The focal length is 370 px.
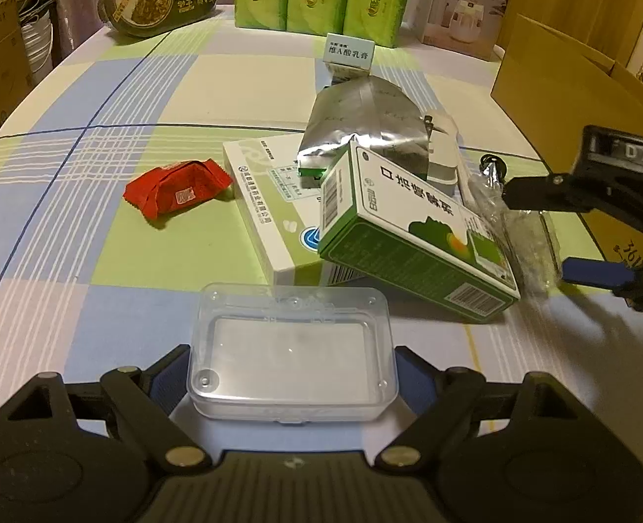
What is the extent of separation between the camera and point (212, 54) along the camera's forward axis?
1.285 feet

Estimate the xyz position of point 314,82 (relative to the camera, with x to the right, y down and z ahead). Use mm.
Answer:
(-5, -194, 367)

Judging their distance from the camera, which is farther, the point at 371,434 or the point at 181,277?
the point at 181,277

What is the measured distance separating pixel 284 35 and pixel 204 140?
0.972 feet

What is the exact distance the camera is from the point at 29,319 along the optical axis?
15.8cm

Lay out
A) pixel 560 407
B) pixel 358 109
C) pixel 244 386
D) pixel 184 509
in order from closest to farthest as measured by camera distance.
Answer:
pixel 184 509 < pixel 560 407 < pixel 244 386 < pixel 358 109

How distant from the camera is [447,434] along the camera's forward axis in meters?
0.07

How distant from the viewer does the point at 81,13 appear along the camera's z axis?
99.7cm

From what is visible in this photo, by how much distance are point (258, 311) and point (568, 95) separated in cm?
36.2

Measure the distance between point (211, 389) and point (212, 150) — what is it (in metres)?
0.20

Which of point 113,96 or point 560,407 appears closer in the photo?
point 560,407

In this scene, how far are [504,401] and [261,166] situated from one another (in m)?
0.19

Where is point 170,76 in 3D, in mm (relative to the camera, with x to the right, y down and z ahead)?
(-163, -205, 345)

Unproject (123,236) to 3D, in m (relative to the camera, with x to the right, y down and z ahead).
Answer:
(-0.123, -0.016, 0.206)

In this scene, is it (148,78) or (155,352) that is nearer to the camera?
(155,352)

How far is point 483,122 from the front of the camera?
0.37 m

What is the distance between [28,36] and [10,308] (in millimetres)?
1332

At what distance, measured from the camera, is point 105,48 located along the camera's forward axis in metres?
0.39

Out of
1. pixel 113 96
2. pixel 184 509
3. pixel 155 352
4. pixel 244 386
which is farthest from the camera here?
pixel 113 96

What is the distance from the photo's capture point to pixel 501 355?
0.19 meters

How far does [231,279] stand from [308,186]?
7.1 centimetres

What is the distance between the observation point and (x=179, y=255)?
20.3 centimetres

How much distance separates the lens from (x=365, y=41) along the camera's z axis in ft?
0.82
